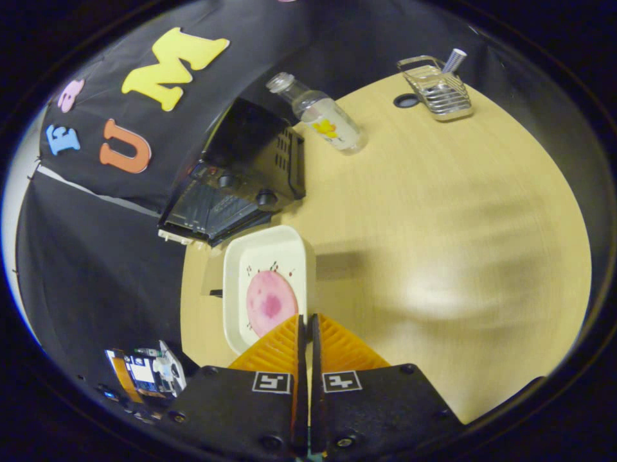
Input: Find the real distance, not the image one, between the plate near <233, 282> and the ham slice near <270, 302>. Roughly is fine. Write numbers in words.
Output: sixty-seven millimetres
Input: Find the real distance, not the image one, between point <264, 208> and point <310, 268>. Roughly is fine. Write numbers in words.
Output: two hundred eighteen millimetres
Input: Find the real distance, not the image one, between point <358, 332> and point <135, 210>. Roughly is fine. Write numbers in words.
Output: one thousand three hundred twenty-five millimetres
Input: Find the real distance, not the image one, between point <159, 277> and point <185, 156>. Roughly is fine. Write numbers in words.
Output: nine hundred thirty millimetres
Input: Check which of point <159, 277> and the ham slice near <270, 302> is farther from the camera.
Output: point <159, 277>
